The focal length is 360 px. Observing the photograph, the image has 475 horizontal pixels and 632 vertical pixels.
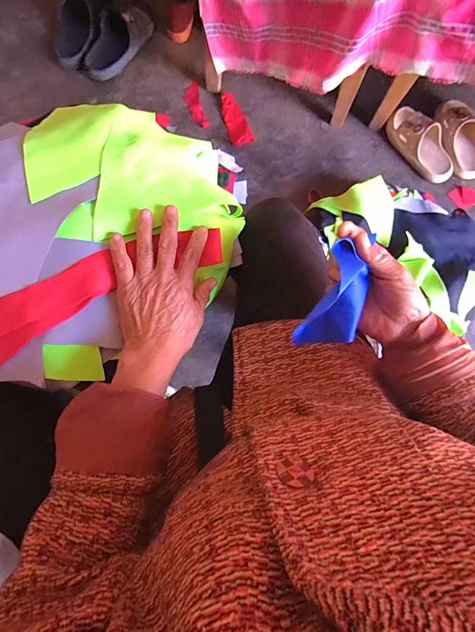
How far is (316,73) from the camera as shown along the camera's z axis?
76.9 cm

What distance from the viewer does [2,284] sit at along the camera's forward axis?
37.1 cm

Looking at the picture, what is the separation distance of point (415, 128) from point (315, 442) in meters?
0.94

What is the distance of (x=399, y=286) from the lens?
0.34 metres

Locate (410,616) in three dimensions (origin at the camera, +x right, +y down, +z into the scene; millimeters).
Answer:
(65, 114, 136)

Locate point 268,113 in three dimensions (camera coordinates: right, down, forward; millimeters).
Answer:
(86, -554, 979)

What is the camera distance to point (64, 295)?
0.37 m

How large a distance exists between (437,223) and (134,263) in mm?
750

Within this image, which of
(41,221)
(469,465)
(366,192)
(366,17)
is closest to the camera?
(469,465)

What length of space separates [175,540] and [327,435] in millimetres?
130

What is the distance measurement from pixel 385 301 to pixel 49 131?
1.378 ft

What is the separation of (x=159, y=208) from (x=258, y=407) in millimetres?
242

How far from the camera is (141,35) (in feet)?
3.18

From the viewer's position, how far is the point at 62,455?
315mm

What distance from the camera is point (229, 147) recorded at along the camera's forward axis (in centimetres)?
94.8

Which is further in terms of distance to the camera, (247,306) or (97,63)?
(97,63)

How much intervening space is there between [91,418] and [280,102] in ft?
3.27

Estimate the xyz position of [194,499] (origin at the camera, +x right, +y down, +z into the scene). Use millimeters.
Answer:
(-30, 127, 249)

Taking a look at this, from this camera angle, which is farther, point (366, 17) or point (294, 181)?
point (294, 181)

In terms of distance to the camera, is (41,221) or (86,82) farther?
(86,82)

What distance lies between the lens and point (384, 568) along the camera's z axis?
0.18 m

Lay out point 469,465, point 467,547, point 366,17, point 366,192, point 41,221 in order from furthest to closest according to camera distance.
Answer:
point 366,192, point 366,17, point 41,221, point 469,465, point 467,547

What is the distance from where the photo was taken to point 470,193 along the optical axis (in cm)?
93.1
